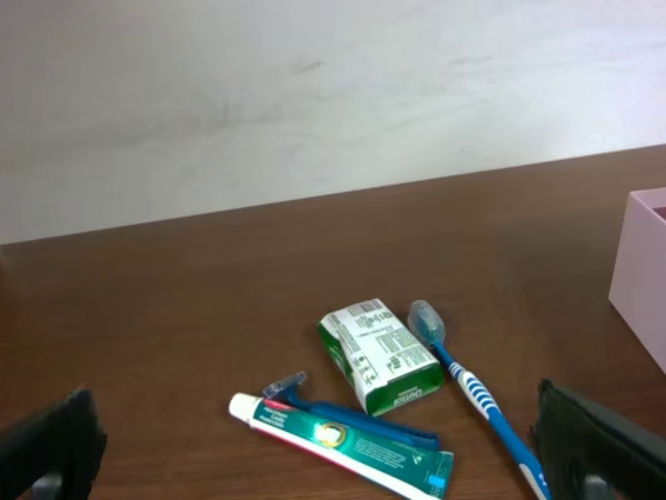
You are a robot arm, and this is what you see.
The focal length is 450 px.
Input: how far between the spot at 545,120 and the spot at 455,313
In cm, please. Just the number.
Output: 34.3
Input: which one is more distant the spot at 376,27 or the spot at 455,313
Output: spot at 376,27
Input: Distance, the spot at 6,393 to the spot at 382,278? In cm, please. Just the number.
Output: 34.5
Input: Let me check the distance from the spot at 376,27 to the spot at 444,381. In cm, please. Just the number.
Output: 40.8
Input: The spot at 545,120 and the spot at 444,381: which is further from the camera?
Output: spot at 545,120
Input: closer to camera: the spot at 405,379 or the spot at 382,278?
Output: spot at 405,379
